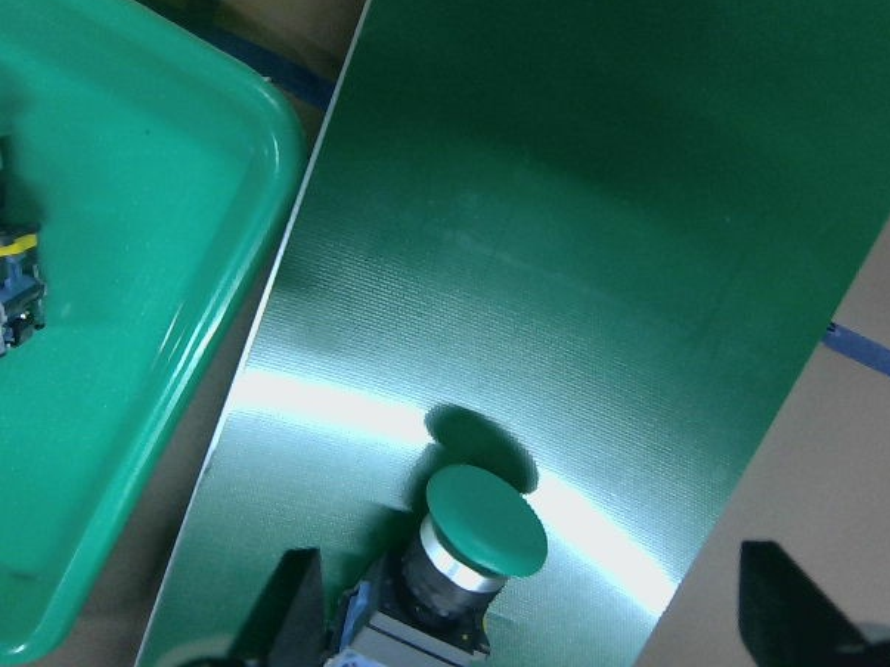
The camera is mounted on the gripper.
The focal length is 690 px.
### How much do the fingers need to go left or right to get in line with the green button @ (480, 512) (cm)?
left 1.0

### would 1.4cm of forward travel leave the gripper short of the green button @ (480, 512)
Yes

